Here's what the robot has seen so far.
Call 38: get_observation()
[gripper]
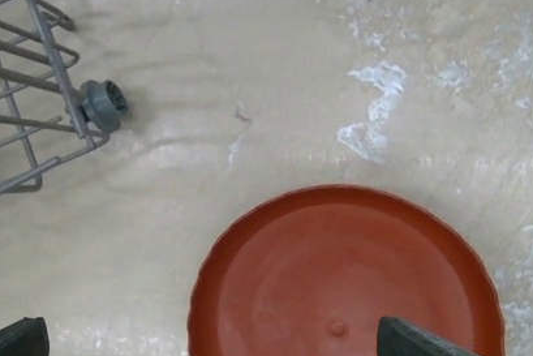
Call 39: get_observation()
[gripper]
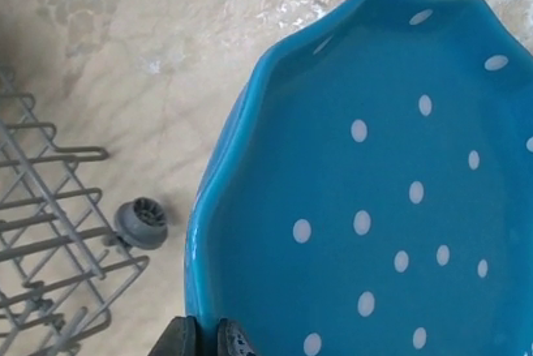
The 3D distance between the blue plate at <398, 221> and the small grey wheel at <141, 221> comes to 19.2 cm.
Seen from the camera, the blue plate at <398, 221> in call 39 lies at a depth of 19.0 cm.
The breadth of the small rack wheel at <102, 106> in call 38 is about 3.2 cm.
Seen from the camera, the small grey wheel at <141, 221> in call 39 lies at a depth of 34.9 cm.
